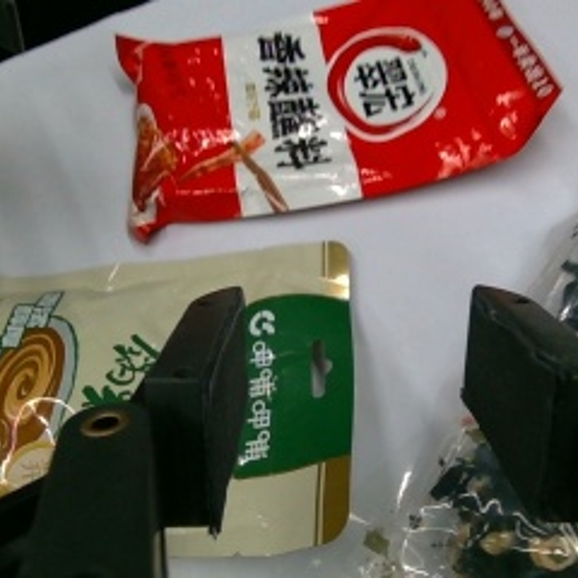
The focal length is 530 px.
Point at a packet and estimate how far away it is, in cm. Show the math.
Position in the image: (374, 97)
Endpoints: (137, 137), (549, 76)
Apparent span = sqrt((549 - 137)^2 + (137 - 76)^2) = 416 px
Actual span ≈ 20.3 cm
Depth = focal length * actual span / apparent span = 530 * 20.3 / 416 = 25.9 cm
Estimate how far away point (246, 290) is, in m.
0.232
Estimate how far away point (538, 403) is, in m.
0.073
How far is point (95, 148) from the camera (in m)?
0.297
